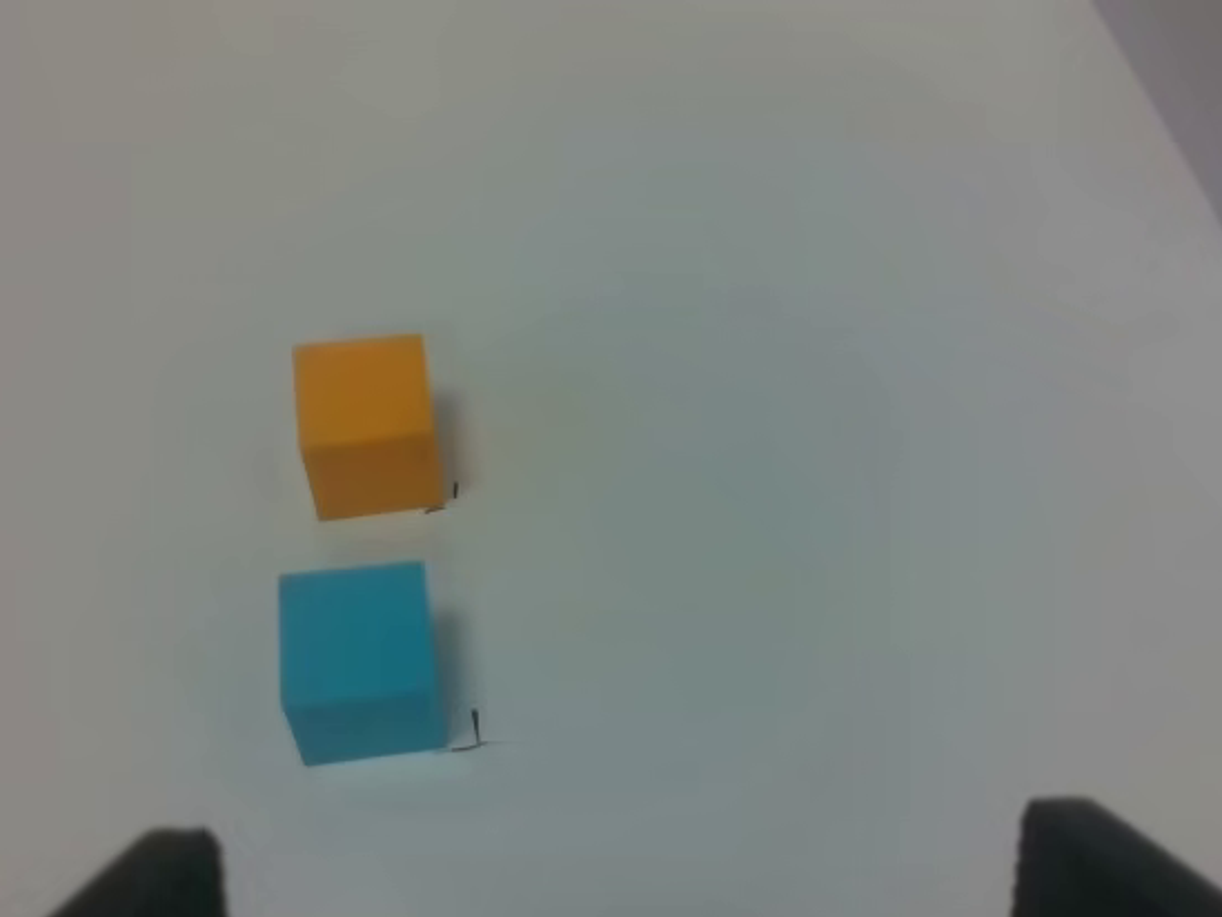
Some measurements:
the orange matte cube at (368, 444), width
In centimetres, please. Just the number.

3.9

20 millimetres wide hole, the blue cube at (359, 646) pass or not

No

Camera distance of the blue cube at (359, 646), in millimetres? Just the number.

362

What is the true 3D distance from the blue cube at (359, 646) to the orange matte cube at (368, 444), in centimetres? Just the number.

7.0

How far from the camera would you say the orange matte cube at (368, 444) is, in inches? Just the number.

15.8

